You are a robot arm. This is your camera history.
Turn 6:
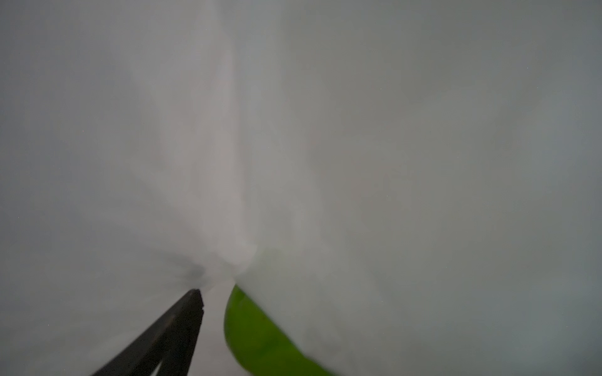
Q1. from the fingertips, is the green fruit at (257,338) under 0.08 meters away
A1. Yes

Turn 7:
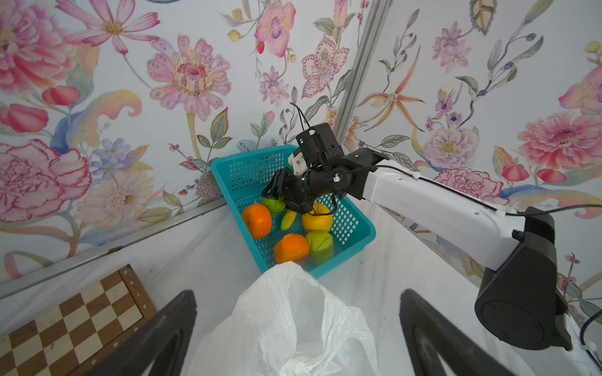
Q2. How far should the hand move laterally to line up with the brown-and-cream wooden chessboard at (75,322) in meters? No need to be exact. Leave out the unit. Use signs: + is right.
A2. -0.33

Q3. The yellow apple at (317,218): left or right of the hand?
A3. right

